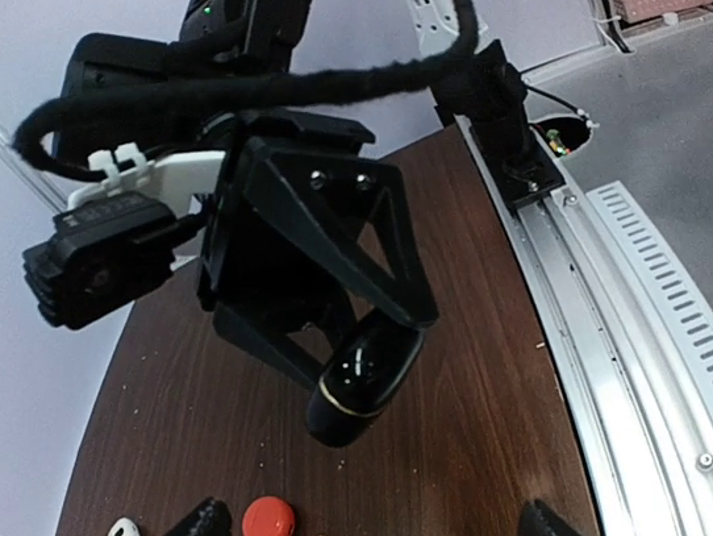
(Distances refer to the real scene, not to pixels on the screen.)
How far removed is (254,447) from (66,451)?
445 millimetres

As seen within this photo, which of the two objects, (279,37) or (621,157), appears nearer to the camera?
(279,37)

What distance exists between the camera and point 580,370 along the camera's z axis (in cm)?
28.4

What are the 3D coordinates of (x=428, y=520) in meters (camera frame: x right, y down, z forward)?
(0.049, 0.175, 0.269)

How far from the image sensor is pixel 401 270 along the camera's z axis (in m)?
0.15

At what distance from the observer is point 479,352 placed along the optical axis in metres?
0.34

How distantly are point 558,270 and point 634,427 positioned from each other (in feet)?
0.51

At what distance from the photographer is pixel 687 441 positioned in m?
0.21

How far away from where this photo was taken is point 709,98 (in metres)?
0.38

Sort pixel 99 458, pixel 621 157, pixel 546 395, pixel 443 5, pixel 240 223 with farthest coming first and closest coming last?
pixel 99 458 → pixel 621 157 → pixel 443 5 → pixel 546 395 → pixel 240 223

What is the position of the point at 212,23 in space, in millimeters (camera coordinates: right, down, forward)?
(-83, -142, 221)

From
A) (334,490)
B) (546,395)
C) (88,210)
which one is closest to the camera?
(88,210)

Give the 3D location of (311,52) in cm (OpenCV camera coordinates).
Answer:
(-7.0, -32.7, 61.6)

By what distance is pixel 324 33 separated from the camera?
596mm

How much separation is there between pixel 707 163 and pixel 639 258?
144mm

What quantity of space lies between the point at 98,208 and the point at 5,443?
2.135ft

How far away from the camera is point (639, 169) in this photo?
375mm

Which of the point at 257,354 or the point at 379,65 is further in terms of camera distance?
the point at 379,65

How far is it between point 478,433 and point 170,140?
0.28 m

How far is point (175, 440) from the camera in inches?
18.63

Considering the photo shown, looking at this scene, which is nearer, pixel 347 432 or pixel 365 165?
pixel 347 432

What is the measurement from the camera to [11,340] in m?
0.58

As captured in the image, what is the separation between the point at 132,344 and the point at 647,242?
77.8 cm
